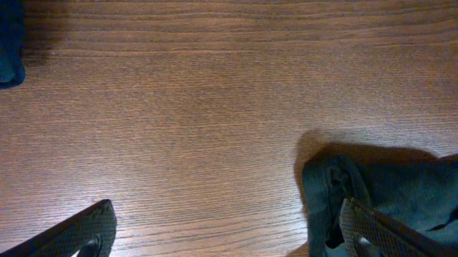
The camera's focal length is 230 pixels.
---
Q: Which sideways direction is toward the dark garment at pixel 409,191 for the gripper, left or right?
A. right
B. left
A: A
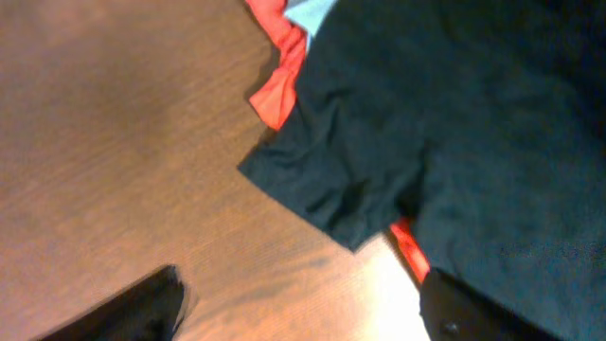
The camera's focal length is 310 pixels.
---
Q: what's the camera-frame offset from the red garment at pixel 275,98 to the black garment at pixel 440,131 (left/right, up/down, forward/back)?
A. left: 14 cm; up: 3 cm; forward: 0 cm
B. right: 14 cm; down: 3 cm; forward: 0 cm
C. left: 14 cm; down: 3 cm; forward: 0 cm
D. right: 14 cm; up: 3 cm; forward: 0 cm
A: B
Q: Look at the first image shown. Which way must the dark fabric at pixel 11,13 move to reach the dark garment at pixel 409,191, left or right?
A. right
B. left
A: A
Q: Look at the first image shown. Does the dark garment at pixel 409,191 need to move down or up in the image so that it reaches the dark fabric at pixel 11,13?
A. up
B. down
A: A
